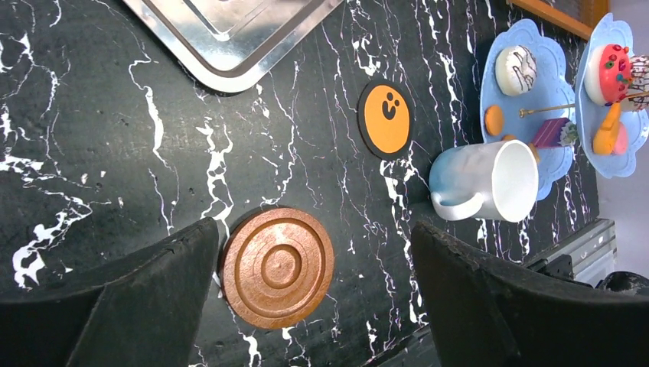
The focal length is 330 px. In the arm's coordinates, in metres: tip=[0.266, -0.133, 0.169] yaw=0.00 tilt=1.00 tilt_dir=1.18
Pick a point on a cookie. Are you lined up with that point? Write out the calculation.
Cookie: pixel (494, 118)
Going straight down, the gripper lands at: (221, 209)
Gap right in the image: about 0.368 m
Gap up in the image: about 0.117 m
Image right, in the arm's axes = (cos(yaw), sin(yaw)) = (cos(0.00), sin(0.00)) = (1.000, 0.000)
Image up, in the arm's axes = (-sin(yaw), cos(yaw)) = (0.000, 1.000)
Move = gap right * image right + gap up * image up = 0.368 * (1.000, 0.000) + 0.117 * (0.000, 1.000) = (0.368, 0.117) m
Goal = tip + move = (0.266, -0.133) + (0.368, 0.117) = (0.634, -0.016) m
Distance to move = sqrt(0.368^2 + 0.117^2) = 0.386 m
Lined up (within 0.02 m)? 0.386 >= 0.02, so no
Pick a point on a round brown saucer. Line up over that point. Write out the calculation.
Round brown saucer: pixel (278, 260)
Going straight down, the gripper lands at: (221, 209)
Gap right in the image: about 0.050 m
Gap up in the image: about -0.048 m
Image right, in the arm's axes = (cos(yaw), sin(yaw)) = (cos(0.00), sin(0.00)) = (1.000, 0.000)
Image up, in the arm's axes = (-sin(yaw), cos(yaw)) = (0.000, 1.000)
Move = gap right * image right + gap up * image up = 0.050 * (1.000, 0.000) + (-0.048) * (0.000, 1.000) = (0.050, -0.048) m
Goal = tip + move = (0.266, -0.133) + (0.050, -0.048) = (0.316, -0.181) m
Distance to move = sqrt(0.050^2 + (-0.048)^2) = 0.069 m
Already lined up (within 0.02 m)? 0.069 >= 0.02, so no
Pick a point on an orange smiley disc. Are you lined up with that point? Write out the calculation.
Orange smiley disc: pixel (386, 110)
Going straight down, the gripper lands at: (221, 209)
Gap right in the image: about 0.180 m
Gap up in the image: about 0.106 m
Image right, in the arm's axes = (cos(yaw), sin(yaw)) = (cos(0.00), sin(0.00)) = (1.000, 0.000)
Image up, in the arm's axes = (-sin(yaw), cos(yaw)) = (0.000, 1.000)
Move = gap right * image right + gap up * image up = 0.180 * (1.000, 0.000) + 0.106 * (0.000, 1.000) = (0.180, 0.106) m
Goal = tip + move = (0.266, -0.133) + (0.180, 0.106) = (0.446, -0.027) m
Distance to move = sqrt(0.180^2 + 0.106^2) = 0.209 m
Lined up (within 0.02 m)? 0.209 >= 0.02, so no
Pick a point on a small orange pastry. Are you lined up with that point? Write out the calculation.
Small orange pastry: pixel (607, 134)
Going straight down, the gripper lands at: (221, 209)
Gap right in the image: about 0.418 m
Gap up in the image: about 0.084 m
Image right, in the arm's axes = (cos(yaw), sin(yaw)) = (cos(0.00), sin(0.00)) = (1.000, 0.000)
Image up, in the arm's axes = (-sin(yaw), cos(yaw)) = (0.000, 1.000)
Move = gap right * image right + gap up * image up = 0.418 * (1.000, 0.000) + 0.084 * (0.000, 1.000) = (0.418, 0.084) m
Goal = tip + move = (0.266, -0.133) + (0.418, 0.084) = (0.684, -0.049) m
Distance to move = sqrt(0.418^2 + 0.084^2) = 0.426 m
Lined up (within 0.02 m)? 0.426 >= 0.02, so no
